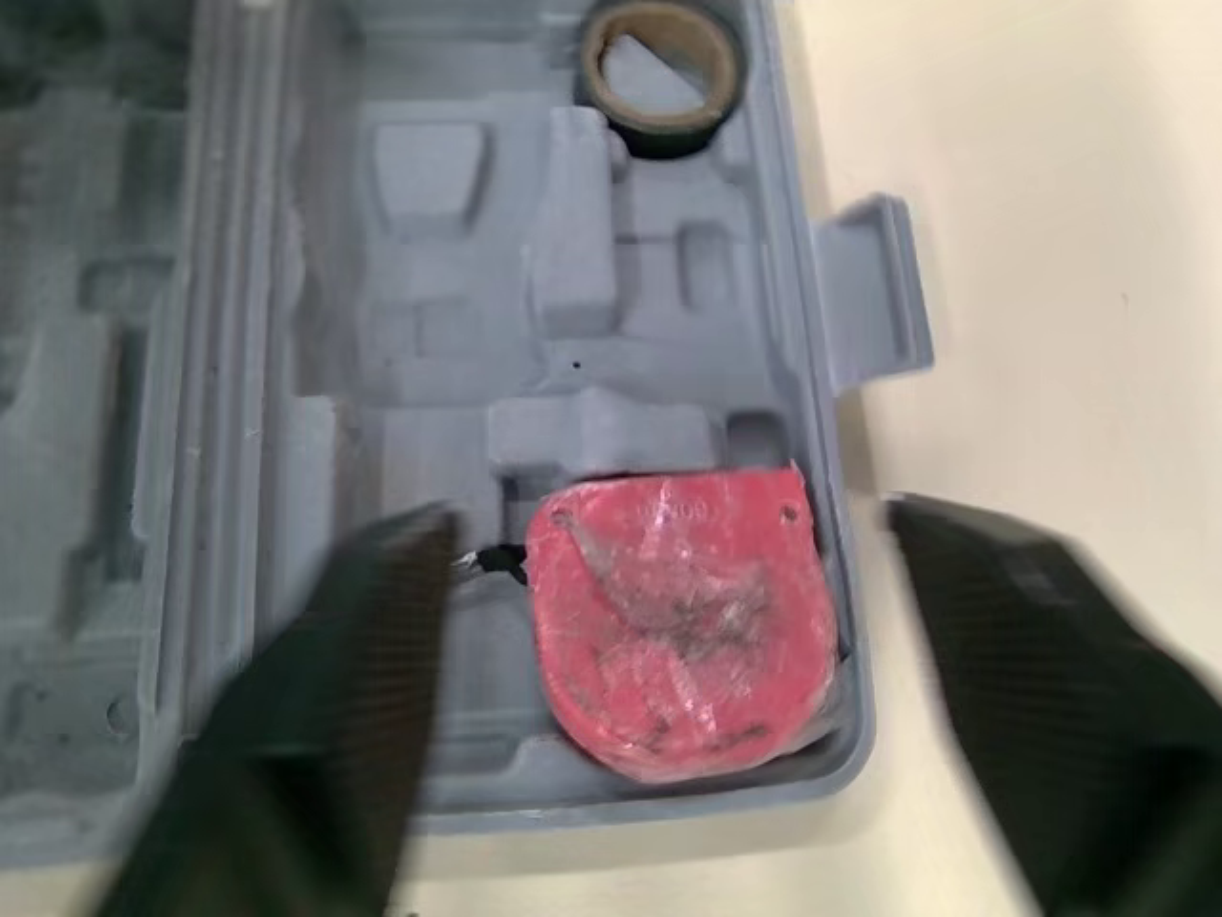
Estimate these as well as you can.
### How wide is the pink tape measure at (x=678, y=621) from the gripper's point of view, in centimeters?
roughly 5.8 cm

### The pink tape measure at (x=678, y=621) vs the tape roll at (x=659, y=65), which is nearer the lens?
the pink tape measure

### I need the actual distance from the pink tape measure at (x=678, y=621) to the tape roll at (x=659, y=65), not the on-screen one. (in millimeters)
roughly 137 mm

